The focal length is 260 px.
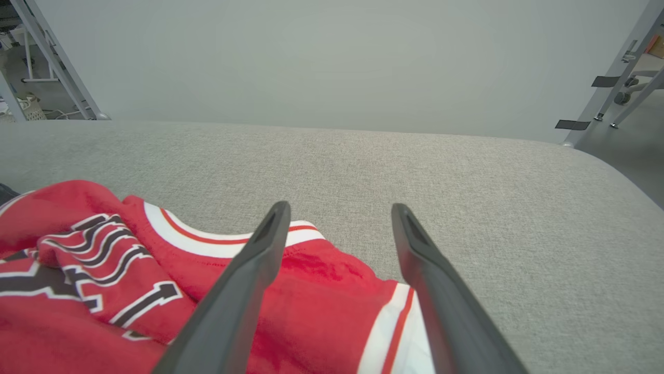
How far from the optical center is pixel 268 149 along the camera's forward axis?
31.3 centimetres

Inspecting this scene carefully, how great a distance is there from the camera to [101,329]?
118 millimetres

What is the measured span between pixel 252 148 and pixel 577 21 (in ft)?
1.851

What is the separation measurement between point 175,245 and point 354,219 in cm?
13.3

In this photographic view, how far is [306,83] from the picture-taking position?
0.548 metres

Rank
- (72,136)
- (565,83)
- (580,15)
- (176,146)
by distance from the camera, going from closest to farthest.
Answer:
(176,146)
(72,136)
(580,15)
(565,83)

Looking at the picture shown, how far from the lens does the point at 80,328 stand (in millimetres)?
115

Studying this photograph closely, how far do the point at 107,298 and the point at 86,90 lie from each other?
0.805 meters

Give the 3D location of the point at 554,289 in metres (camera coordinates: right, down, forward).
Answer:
(0.157, 0.072, 0.174)

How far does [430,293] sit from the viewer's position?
0.072 meters

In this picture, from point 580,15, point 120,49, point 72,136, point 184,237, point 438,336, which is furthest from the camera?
point 120,49

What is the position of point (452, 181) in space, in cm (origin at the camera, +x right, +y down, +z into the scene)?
(12.4, -0.5, 26.3)

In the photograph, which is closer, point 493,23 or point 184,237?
point 184,237

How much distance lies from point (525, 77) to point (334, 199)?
0.488 m

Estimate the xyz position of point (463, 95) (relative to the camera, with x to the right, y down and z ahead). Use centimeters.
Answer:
(26.8, -18.4, 51.4)

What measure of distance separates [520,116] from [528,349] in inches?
20.81

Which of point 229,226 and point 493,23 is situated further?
point 493,23

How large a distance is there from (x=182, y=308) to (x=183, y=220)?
0.107m

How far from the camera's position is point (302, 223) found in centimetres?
17.8

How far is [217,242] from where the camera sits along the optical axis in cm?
17.7

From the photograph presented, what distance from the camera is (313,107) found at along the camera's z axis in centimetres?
58.4

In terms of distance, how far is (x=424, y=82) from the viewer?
0.510 m
